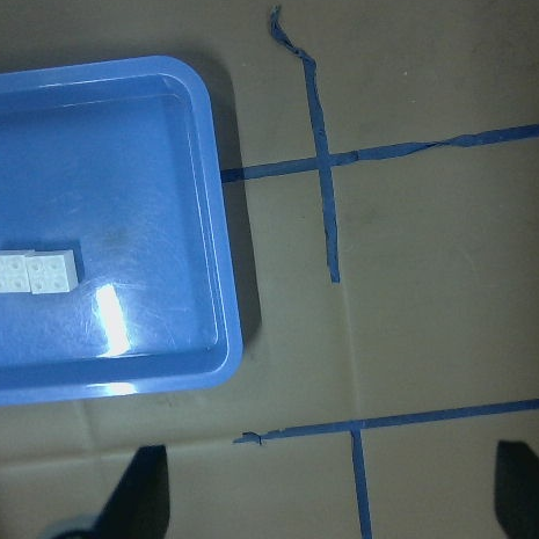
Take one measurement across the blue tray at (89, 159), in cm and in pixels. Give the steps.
True size: about 26.6 cm
Edges: (52, 69), (80, 398)
Apparent size = sqrt((80 - 52)^2 + (398 - 69)^2) = 330 px
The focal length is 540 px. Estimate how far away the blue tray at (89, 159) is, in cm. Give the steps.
Distance from the camera = focal length * true size / apparent size = 540 * 26.6 / 330 = 43.5 cm
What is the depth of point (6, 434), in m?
0.51
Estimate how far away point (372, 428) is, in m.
0.49
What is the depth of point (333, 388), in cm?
48.4
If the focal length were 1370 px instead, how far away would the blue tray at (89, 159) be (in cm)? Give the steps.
Distance from the camera = focal length * true size / apparent size = 1370 * 26.6 / 330 = 110.4 cm
